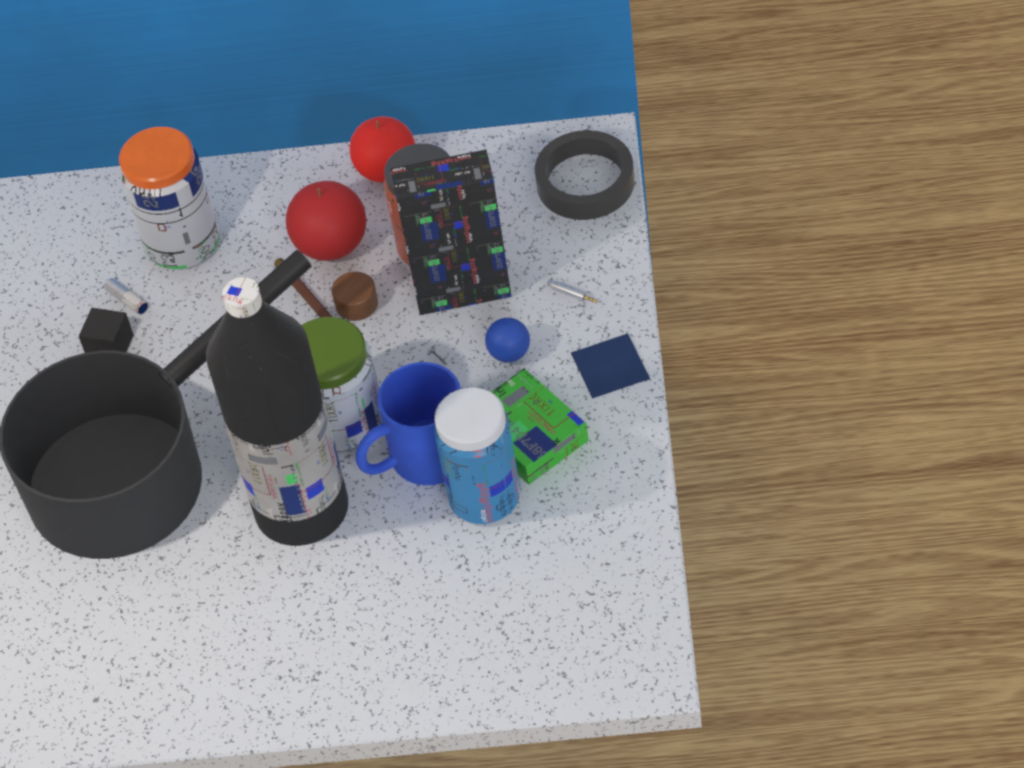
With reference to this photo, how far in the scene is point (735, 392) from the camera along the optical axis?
3.409 m

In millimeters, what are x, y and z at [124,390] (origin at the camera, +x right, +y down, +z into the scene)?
(-363, 6, 2435)

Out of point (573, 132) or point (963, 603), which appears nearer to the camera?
point (573, 132)

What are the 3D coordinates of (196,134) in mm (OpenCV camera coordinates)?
(-370, -293, 3052)

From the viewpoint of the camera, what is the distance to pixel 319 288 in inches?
100.01

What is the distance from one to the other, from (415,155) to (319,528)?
0.381 meters

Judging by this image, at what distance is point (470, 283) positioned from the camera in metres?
2.482

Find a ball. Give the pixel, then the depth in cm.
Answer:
[507, 340], 242.9 cm

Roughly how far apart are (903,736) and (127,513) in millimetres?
1147

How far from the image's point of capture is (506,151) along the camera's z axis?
262.6 centimetres

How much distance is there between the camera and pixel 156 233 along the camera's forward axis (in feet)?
8.285

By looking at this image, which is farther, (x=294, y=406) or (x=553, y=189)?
(x=553, y=189)

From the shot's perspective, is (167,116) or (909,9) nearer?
(167,116)

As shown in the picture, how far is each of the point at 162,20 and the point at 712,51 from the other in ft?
3.674

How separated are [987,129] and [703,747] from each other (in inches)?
41.66

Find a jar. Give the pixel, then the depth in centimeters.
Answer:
[477, 455], 226.4 centimeters

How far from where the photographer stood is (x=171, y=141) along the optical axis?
2.494 m

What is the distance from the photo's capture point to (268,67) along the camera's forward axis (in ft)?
9.747

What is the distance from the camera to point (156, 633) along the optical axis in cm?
231.4
